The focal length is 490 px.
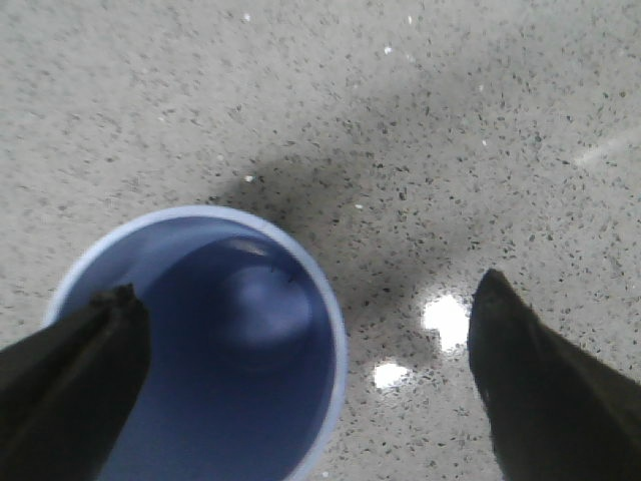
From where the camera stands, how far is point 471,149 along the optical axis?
231 mm

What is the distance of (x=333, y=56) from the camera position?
242 mm

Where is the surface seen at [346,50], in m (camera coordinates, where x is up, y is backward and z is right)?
(0.082, -0.242, 0.012)

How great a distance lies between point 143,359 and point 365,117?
168 mm

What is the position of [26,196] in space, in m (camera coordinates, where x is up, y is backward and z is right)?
(0.010, -0.241, -0.143)

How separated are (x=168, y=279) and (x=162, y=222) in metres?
0.057

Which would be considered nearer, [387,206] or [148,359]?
[148,359]

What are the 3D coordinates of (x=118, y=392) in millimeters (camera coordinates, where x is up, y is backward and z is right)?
(-31, -89, -36)

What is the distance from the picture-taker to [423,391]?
0.220m

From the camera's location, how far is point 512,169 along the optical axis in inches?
8.99

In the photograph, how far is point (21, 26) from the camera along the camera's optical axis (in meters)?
0.252

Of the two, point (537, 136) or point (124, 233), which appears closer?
point (124, 233)

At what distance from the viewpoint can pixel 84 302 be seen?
134 mm

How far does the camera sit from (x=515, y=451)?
0.086 meters

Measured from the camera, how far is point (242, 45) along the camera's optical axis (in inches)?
9.64

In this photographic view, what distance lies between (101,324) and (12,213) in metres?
0.192

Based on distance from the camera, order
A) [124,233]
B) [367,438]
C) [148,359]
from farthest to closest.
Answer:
[367,438]
[124,233]
[148,359]

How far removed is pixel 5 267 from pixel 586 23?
0.986 feet

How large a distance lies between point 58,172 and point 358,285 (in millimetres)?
155

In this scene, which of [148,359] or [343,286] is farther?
[343,286]

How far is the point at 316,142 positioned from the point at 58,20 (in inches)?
5.79

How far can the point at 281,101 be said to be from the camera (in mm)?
240

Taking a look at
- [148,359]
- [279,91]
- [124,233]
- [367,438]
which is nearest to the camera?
[148,359]
